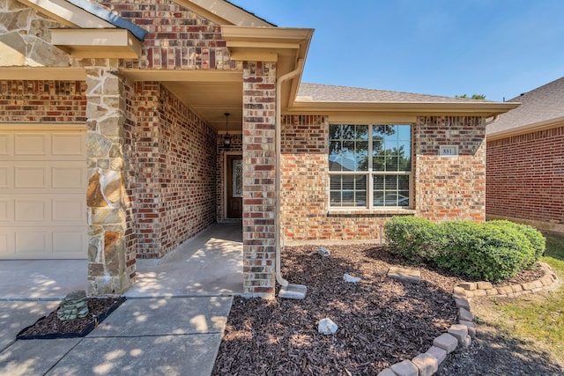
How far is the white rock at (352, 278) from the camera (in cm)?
368.8
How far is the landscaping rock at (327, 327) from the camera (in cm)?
243.8
